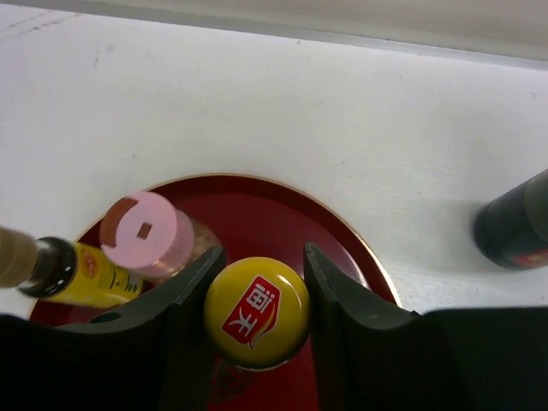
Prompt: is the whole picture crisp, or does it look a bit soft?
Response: it looks a bit soft and grainy overall.

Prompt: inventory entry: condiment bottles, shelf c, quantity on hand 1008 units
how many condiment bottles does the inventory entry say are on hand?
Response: 1008 units

Prompt: open gripper how much for the yellow-capped bottle seen at x=258, y=311, in meters? Tell me briefly.
Response: 0.030m wide.

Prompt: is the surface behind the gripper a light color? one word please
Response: yes

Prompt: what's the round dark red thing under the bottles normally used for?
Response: holding or carrying items

